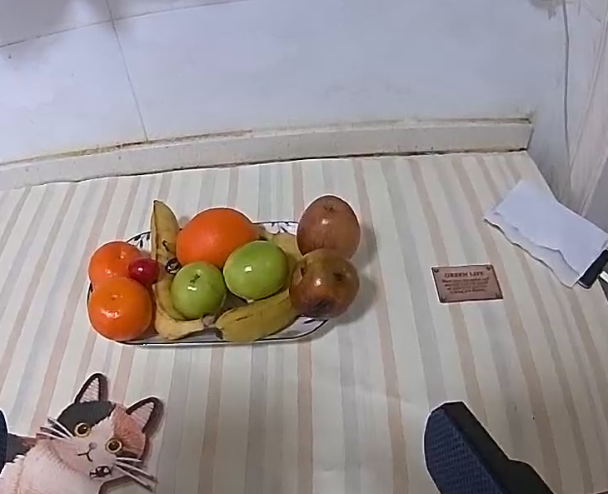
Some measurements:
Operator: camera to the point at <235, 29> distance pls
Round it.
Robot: 22 in.
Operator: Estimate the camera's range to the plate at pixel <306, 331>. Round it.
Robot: 19 in.
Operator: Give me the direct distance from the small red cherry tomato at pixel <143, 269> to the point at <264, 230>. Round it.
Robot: 6 in.
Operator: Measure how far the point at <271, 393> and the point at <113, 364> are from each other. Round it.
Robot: 6 in.
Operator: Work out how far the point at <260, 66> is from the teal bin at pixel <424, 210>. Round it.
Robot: Not in view.
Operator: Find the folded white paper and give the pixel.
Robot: <547, 232>
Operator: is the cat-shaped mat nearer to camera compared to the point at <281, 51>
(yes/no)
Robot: Yes.
